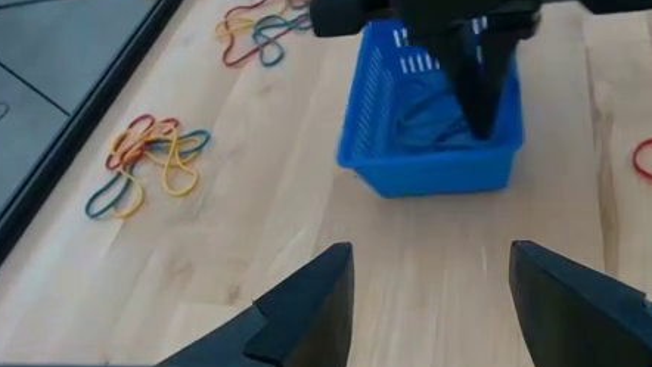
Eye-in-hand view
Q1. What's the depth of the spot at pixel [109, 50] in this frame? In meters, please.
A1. around 2.710 meters

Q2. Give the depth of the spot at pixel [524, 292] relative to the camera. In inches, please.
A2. around 3.6 inches

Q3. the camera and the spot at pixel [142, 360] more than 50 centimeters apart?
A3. no

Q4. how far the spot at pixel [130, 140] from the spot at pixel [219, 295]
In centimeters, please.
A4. around 23.1 centimeters

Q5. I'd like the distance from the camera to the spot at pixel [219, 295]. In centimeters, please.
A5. around 34.5 centimeters

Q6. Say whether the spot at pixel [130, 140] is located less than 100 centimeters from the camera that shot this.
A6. yes

